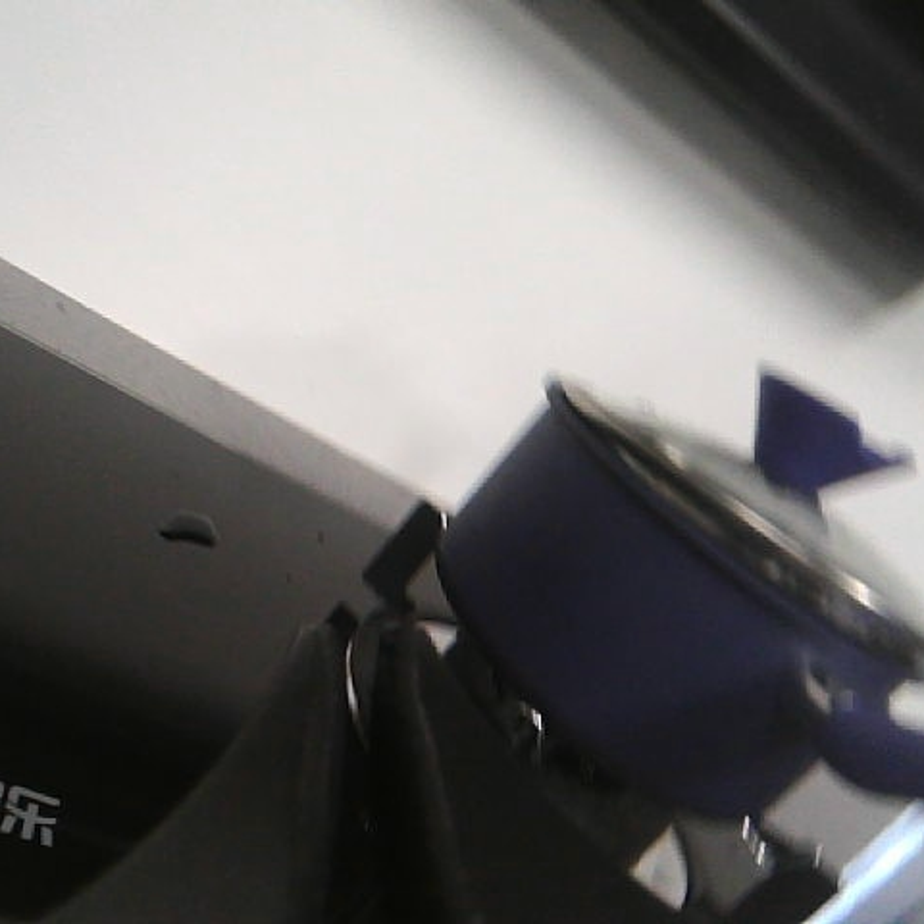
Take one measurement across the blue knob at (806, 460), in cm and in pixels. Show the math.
Real size ≈ 3.3 cm
Endpoints: (788, 490), (838, 408)
Size in the image = √((838 - 788)² + (490 - 408)²) = 96 px
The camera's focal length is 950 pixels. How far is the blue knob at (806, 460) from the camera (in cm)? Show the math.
Distance = focal length × real size / size in the image = 950 × 3.3 / 96 = 32.7 cm
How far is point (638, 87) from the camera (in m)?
0.547
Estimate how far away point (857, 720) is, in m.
0.286
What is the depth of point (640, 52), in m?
0.540
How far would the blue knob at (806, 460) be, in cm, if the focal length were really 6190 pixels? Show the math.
Distance = focal length × real size / size in the image = 6190 × 3.3 / 96 = 212.8 cm
